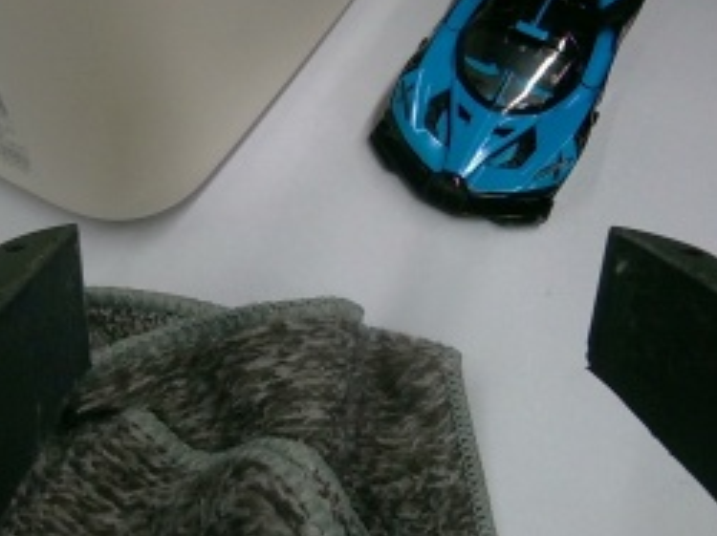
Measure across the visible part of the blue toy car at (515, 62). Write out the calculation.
Real size ≈ 6.3 cm
Edge pixels: (439, 26), (597, 101)
Size in the image = √((597 - 439)² + (101 - 26)²) = 175 px
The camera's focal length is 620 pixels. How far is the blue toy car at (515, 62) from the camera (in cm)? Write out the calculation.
Depth = focal length · real size / size in the image = 620 · 6.3 / 175 = 22.3 cm
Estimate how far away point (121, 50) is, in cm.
13.0
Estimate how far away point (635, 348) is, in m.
0.090
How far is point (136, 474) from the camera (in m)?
0.143
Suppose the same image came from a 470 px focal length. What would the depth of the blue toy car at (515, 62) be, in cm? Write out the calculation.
Depth = focal length · real size / size in the image = 470 · 6.3 / 175 = 16.9 cm
